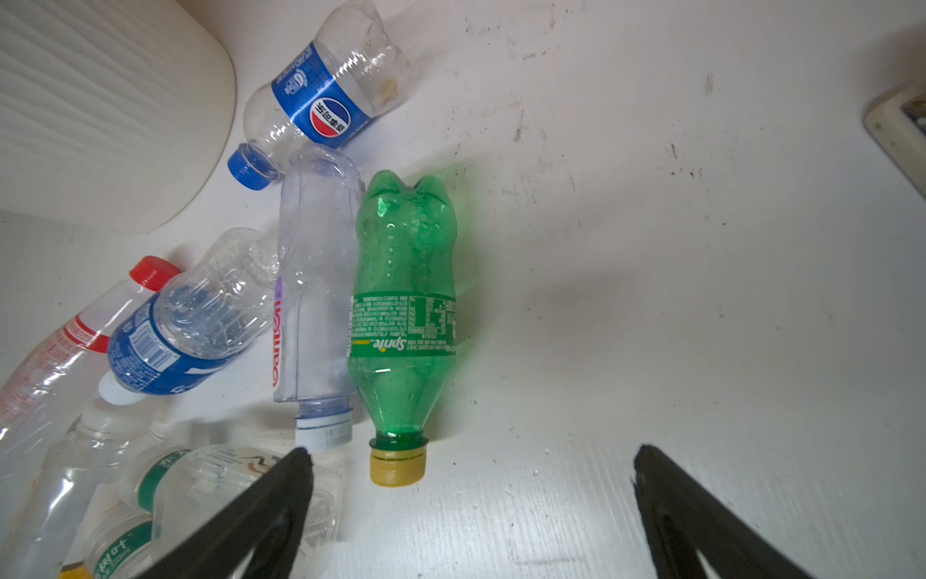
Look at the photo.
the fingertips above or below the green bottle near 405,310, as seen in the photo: below
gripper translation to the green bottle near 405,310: left 1 in, up 0 in and forward 3 in
